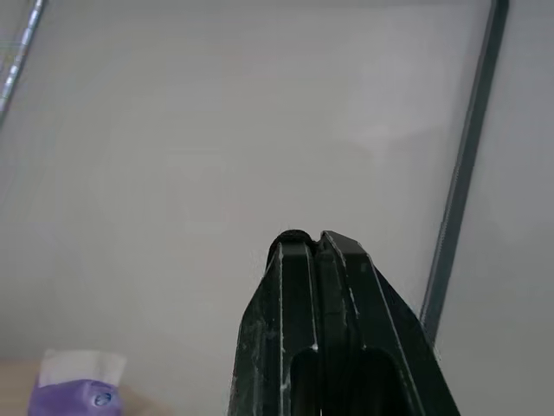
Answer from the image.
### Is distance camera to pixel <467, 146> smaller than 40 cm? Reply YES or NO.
NO

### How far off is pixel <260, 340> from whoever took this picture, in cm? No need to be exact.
roughly 6 cm

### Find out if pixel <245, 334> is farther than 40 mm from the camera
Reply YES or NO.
YES

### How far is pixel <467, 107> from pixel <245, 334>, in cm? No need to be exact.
roughly 70 cm

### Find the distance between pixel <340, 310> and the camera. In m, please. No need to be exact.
roughly 0.07 m

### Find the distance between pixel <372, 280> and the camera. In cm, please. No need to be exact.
roughly 7 cm

